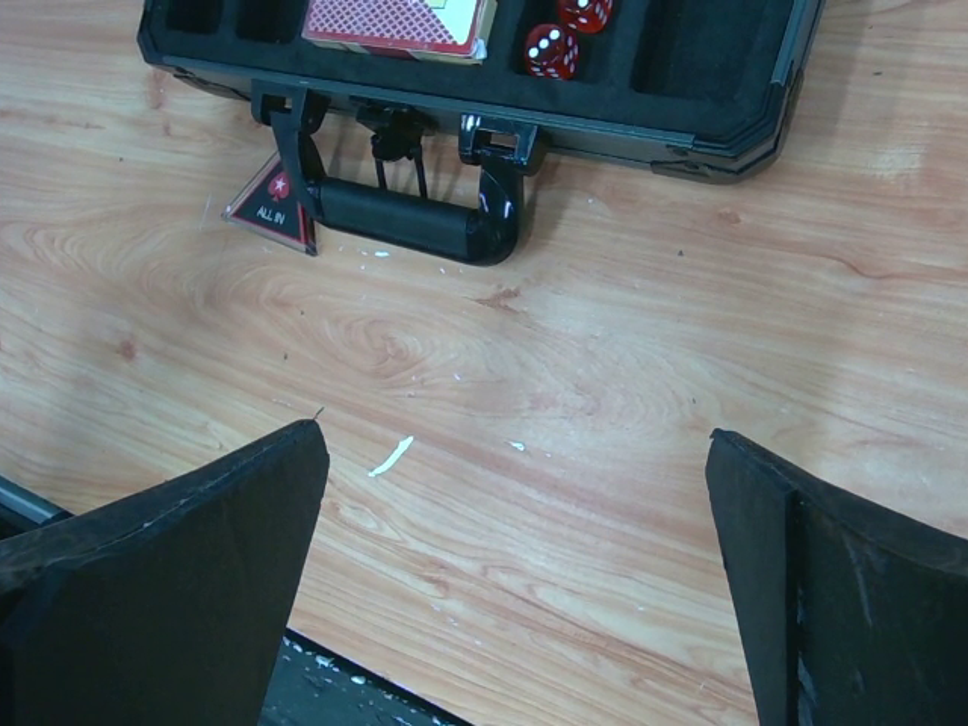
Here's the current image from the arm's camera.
> How far are you from the triangle seen at (271, 204)? Measure from the fingertips. Use cm. Reply in plain English.
Estimated at 27.8cm.
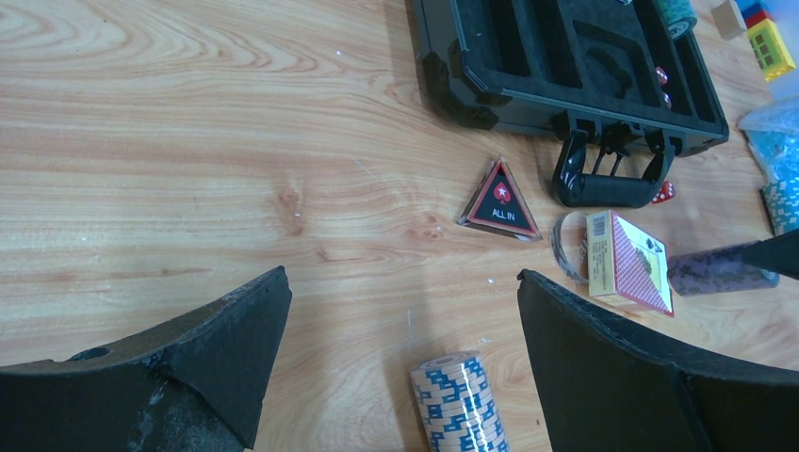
> How far are you from the open black hard case seen at (443, 66)? Measure from the fingertips. Use cm. Reply in plain English.
Estimated at 16.9cm.
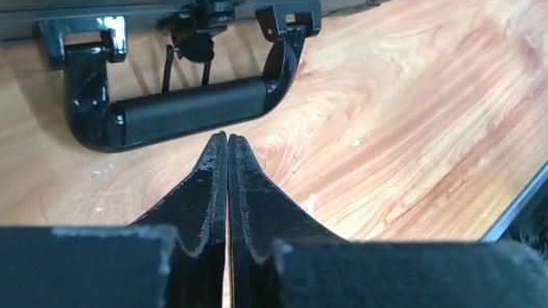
> How far are you from the latch seen at (215, 8)? Measure from the fingertips. Use cm. Reply in plain English.
Estimated at 8.1cm.
